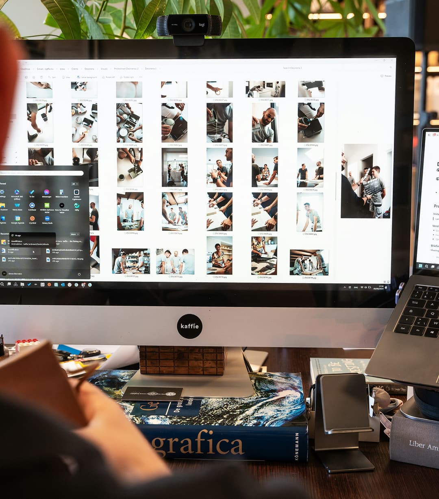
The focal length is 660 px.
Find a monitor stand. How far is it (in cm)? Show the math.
Pixel: (204, 382)
Opposite edges: (123, 386), (249, 377)
Apparent size = sqrt((249 - 123)^2 + (386 - 377)^2) = 126 px
Real size: about 18.8 cm
Depth = focal length * real size / apparent size = 660 * 18.8 / 126 = 98.5 cm
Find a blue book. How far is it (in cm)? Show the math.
Pixel: (222, 419)
Opposite edges: (90, 381), (307, 427)
Apparent size = sqrt((307 - 90)^2 + (427 - 381)^2) = 222 px
Real size: about 29.0 cm
Depth = focal length * real size / apparent size = 660 * 29.0 / 222 = 86.2 cm
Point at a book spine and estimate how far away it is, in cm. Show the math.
Pixel: (228, 443)
Opposite edges: (144, 435), (307, 445)
Apparent size = sqrt((307 - 144)^2 + (445 - 435)^2) = 163 px
Real size: about 21.2 cm
Depth = focal length * real size / apparent size = 660 * 21.2 / 163 = 85.8 cm
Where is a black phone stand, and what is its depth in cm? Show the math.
Pixel: (346, 419)
Opposite edges: (339, 373), (343, 471)
Apparent size = sqrt((343 - 339)^2 + (471 - 373)^2) = 98 px
Real size: about 13.1 cm
Depth = focal length * real size / apparent size = 660 * 13.1 / 98 = 88.2 cm
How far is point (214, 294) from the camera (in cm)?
96.4
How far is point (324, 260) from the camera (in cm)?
95.3
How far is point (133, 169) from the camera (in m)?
0.95
